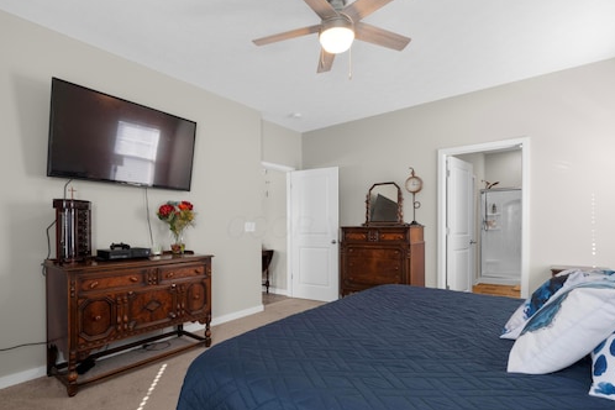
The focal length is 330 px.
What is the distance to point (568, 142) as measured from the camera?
3.46 m

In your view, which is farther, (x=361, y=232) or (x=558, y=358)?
(x=361, y=232)

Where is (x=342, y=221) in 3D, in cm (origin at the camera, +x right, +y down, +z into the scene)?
(54, 27, 505)

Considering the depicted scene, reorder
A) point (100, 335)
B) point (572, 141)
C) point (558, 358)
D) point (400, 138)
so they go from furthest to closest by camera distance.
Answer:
point (400, 138)
point (572, 141)
point (100, 335)
point (558, 358)

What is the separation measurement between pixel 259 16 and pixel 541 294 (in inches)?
99.9

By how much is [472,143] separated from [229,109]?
9.72 feet

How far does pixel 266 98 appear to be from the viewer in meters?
4.07

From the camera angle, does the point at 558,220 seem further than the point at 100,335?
Yes

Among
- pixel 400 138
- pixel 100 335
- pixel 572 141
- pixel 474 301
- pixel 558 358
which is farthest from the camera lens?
pixel 400 138

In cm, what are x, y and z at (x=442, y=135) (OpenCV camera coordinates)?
(170, -87, 424)

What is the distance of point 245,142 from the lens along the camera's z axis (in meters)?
4.28

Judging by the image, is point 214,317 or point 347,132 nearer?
point 214,317

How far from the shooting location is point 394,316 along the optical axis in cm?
171

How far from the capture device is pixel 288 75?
351cm

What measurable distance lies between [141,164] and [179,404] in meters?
2.44

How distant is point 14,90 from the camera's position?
2.49 metres

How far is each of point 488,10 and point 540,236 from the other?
2.36m

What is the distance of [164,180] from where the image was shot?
327cm

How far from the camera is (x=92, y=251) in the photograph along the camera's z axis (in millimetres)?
2717

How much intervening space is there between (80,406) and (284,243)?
3.70 metres

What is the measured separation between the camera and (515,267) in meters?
5.97

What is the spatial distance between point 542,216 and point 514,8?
2.15 m

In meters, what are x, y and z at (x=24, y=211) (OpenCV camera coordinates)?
(-2.15, 0.06, 2.47)
